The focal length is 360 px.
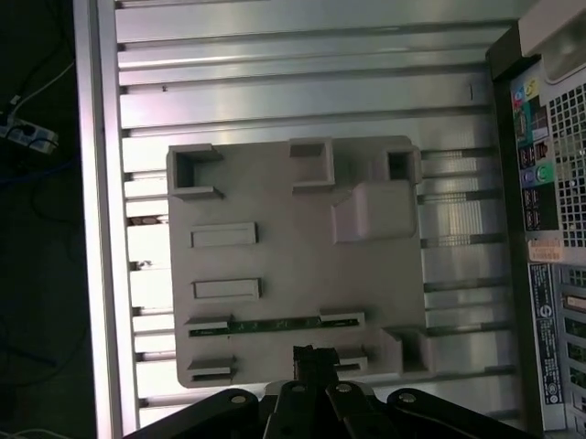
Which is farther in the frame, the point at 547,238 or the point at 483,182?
the point at 483,182

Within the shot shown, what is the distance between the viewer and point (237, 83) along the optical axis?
327 mm

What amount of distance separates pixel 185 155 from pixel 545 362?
34.7 cm

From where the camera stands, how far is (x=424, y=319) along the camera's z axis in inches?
12.42

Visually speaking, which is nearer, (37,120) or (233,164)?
(233,164)

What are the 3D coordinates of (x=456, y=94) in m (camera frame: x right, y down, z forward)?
(0.151, -0.120, 0.330)

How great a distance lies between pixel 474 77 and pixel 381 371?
0.915 ft

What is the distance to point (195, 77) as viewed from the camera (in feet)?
1.071

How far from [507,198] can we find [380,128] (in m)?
0.125

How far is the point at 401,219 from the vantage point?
17.8cm

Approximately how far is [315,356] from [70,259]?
1.194 meters

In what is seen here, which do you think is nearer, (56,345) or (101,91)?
(101,91)

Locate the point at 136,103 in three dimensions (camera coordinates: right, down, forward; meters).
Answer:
(-0.139, -0.109, 0.324)

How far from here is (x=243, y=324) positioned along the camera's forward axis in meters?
0.300

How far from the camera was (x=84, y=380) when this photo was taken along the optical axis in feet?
3.635

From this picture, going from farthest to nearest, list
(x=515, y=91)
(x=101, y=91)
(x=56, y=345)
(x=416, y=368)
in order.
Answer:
(x=56, y=345), (x=101, y=91), (x=515, y=91), (x=416, y=368)

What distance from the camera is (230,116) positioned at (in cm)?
32.5

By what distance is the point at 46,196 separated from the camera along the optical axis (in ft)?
3.694

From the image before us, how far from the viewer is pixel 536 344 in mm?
305

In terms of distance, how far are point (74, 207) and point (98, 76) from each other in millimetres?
950

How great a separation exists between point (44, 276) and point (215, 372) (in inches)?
42.95

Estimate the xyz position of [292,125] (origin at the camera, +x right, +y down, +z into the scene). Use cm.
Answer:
(0.1, -8.9, 32.6)

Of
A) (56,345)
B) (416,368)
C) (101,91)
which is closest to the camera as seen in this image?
(416,368)
